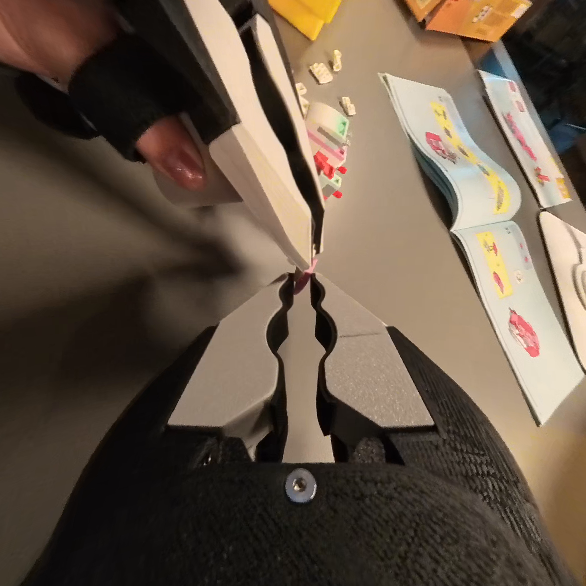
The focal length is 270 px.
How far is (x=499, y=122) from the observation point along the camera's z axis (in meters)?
0.391

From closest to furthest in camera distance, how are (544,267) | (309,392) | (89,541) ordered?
(89,541) → (309,392) → (544,267)

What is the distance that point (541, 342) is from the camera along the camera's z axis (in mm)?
271

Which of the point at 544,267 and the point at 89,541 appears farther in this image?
the point at 544,267

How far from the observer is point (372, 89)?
28.2 centimetres

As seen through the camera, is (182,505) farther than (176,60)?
No

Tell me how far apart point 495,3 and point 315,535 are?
2.176 ft

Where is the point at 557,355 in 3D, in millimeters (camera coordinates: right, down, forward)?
(288, 68, 277)

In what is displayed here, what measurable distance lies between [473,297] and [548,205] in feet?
0.906

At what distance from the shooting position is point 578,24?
109.29 inches

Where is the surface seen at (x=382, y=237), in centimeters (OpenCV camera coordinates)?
(7.6, -4.6, 22.2)

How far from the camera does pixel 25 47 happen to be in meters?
0.091

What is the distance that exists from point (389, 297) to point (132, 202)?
17.9cm

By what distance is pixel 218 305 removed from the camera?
152 millimetres

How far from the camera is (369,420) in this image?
6.4 cm

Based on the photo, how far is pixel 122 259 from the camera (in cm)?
14.0

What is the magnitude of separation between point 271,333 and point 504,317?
271mm

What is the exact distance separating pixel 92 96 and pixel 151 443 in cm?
10.6

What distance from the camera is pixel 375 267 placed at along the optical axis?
20.8 cm

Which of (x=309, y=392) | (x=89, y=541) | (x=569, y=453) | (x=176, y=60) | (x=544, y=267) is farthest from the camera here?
(x=544, y=267)

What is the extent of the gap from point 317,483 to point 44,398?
12.2cm

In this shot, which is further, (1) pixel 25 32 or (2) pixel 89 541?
(1) pixel 25 32

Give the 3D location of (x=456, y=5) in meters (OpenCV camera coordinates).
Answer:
(0.219, -0.382, 0.360)
